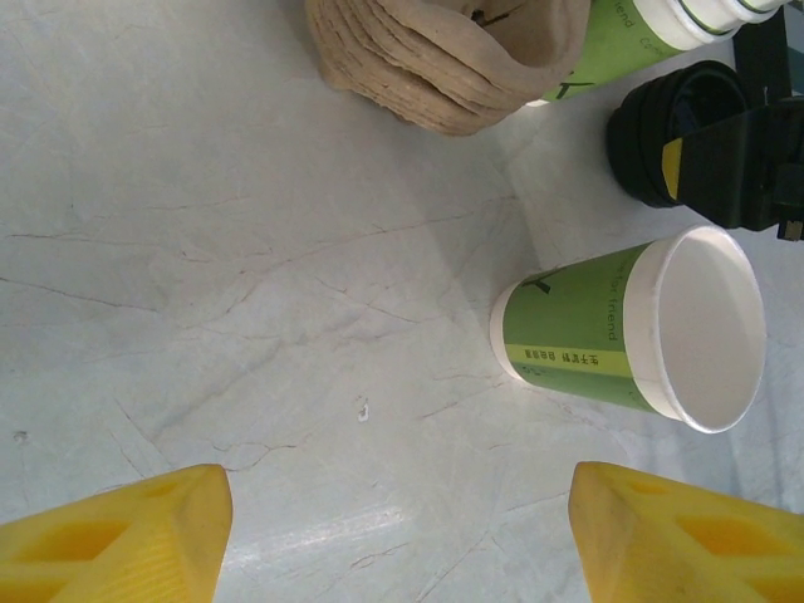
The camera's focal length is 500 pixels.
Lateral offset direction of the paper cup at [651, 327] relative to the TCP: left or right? Right
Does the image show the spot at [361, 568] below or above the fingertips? Below
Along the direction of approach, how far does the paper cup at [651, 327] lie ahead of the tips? 9.7 centimeters
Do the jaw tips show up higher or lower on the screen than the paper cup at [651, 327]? Lower
